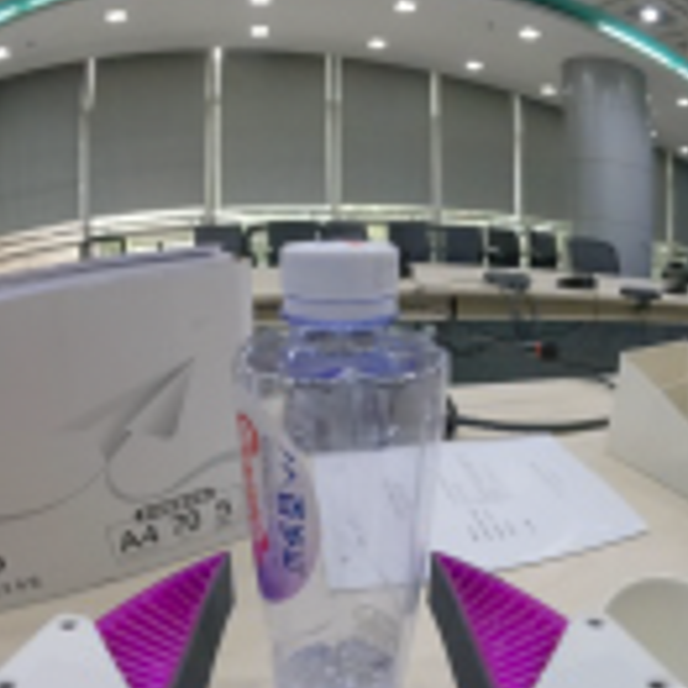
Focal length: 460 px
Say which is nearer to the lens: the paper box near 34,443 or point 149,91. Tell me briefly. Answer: The closer one is the paper box near 34,443.
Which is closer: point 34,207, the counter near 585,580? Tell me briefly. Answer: The counter near 585,580, it seems.
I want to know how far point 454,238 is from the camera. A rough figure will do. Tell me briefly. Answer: 5.2 m, roughly.
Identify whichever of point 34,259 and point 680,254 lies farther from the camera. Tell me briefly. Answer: point 680,254
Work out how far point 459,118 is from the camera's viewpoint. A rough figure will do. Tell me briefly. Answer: Approximately 5.3 m.
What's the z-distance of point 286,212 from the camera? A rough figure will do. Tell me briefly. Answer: Around 5.0 m.
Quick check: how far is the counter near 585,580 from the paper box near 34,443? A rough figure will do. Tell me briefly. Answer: Best guess: 0.4 m.
